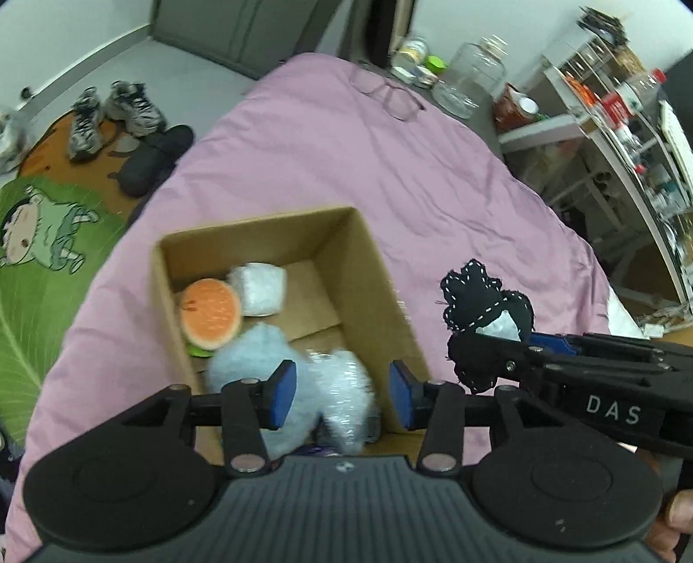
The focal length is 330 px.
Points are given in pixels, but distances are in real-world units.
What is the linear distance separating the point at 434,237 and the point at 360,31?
0.50 m

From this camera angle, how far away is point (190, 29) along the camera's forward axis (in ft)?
3.02

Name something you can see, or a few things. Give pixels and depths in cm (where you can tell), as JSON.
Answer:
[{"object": "green cartoon mat", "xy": [36, 242]}, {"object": "shelf", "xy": [610, 128]}, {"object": "light-blue fluffy toy", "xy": [255, 361], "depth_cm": 20.6}, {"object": "black stitched plush", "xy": [483, 304], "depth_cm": 15.7}, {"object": "burger plush", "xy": [210, 313], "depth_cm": 22.9}, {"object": "open cardboard box", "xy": [364, 264], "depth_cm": 26.1}]

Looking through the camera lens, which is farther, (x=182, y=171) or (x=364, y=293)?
(x=182, y=171)

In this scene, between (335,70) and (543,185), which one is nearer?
(335,70)

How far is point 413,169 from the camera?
45.2cm

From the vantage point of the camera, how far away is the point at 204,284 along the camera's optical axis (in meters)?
0.24

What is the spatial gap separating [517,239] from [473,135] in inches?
8.90

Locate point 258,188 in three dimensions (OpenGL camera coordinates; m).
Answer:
(-0.093, 0.099, -0.329)

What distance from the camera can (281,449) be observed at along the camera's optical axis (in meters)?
0.20

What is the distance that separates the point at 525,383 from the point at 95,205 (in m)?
0.93

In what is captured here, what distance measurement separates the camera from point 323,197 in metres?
0.36

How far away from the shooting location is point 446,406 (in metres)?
0.08

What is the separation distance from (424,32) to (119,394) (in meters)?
1.15

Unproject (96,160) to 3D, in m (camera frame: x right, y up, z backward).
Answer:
(-0.713, 0.352, -0.681)

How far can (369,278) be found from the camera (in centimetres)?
26.0

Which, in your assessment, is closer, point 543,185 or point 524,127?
point 524,127

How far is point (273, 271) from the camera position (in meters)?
0.27
